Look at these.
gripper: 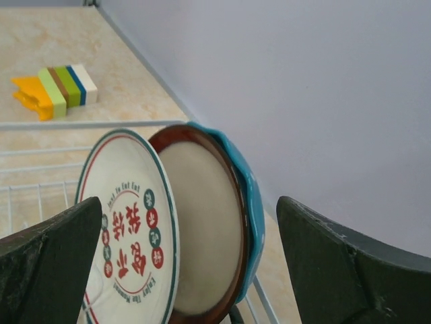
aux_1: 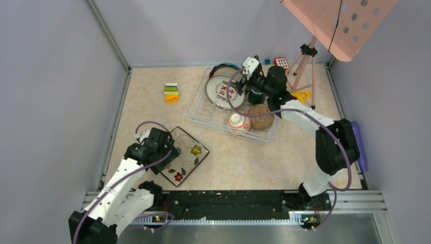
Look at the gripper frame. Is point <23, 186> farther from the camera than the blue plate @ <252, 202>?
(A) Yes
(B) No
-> (A) Yes
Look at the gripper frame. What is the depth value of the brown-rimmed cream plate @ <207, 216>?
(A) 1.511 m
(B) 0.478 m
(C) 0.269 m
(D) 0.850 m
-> (C) 0.269 m
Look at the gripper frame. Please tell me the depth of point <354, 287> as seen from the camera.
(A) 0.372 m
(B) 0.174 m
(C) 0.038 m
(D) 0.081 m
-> (D) 0.081 m
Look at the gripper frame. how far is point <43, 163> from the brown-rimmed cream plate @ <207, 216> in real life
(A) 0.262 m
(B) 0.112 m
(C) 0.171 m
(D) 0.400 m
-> (A) 0.262 m
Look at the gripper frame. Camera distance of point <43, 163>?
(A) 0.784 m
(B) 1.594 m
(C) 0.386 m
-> (C) 0.386 m
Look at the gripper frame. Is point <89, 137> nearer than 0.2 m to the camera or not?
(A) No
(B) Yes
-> (A) No
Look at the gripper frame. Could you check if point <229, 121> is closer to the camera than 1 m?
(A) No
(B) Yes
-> (B) Yes
